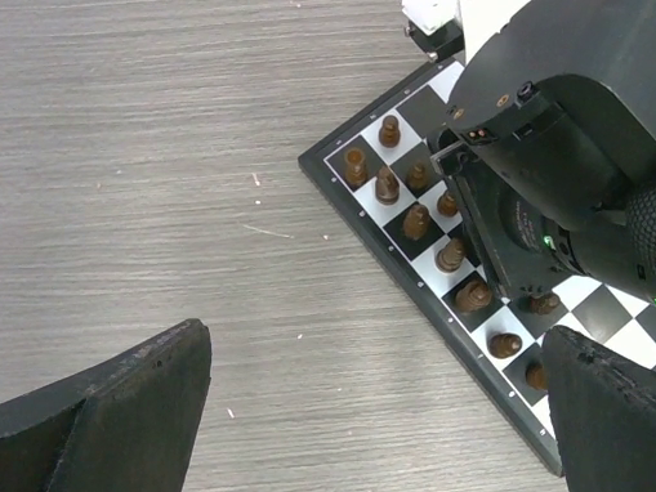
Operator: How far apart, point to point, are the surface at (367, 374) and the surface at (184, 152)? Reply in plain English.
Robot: I'd say 21.0 centimetres.
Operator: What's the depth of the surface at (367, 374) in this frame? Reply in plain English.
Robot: The surface at (367, 374) sits about 38.1 centimetres away.
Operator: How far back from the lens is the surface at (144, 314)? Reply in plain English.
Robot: 40.2 centimetres.
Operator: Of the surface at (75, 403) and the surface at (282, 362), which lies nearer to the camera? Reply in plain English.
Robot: the surface at (75, 403)
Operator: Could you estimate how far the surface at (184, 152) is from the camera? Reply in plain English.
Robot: The camera is 42.6 centimetres from the surface at (184, 152).
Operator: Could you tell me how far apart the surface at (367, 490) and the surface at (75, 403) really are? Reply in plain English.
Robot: About 31.4 centimetres, straight-line.
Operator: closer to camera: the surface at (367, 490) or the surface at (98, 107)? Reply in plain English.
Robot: The closer one is the surface at (367, 490).
